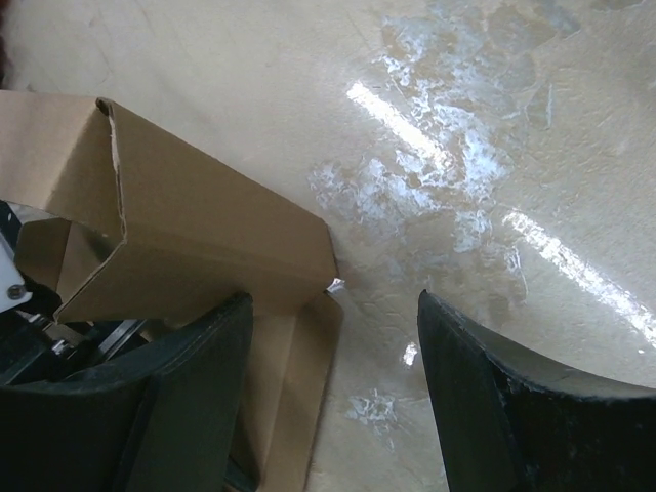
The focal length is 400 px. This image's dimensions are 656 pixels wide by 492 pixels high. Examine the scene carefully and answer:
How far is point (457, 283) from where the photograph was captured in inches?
7.48

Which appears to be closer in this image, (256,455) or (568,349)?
(568,349)

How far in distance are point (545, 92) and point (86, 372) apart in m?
0.200

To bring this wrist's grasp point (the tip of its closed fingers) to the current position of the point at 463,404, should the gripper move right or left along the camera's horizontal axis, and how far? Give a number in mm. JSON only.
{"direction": "right", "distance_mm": 32}

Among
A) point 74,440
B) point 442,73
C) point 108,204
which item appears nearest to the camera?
point 74,440

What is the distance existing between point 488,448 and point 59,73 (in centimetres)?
37.4

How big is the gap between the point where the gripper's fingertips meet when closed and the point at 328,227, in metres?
0.073

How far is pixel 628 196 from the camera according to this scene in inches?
6.56

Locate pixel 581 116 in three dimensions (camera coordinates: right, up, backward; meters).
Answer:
(0.107, 0.059, -0.174)

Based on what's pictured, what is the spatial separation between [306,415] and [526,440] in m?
0.166

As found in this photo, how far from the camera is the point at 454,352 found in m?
0.102

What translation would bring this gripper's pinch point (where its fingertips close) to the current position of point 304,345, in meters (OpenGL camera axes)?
(-0.015, -0.032, -0.065)

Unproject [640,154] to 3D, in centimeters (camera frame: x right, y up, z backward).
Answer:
(12.7, 4.1, -16.6)

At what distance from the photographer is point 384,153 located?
0.206 metres

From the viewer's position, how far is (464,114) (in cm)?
19.3

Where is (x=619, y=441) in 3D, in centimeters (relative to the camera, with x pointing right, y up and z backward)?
(3.4, -2.3, -4.8)

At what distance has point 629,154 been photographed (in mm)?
167

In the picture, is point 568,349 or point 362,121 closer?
point 568,349

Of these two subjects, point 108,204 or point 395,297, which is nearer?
point 108,204

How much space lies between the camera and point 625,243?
0.545 feet

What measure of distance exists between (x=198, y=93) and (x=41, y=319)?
0.529 feet

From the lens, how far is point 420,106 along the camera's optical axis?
0.201 meters

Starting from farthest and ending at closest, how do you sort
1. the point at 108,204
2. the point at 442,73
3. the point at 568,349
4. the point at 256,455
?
the point at 256,455 → the point at 442,73 → the point at 568,349 → the point at 108,204

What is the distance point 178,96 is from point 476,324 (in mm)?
238

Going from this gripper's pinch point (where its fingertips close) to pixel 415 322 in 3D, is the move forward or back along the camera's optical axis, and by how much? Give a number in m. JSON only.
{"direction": "forward", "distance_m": 0.047}

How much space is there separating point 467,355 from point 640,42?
167 mm

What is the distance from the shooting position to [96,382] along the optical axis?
0.219ft
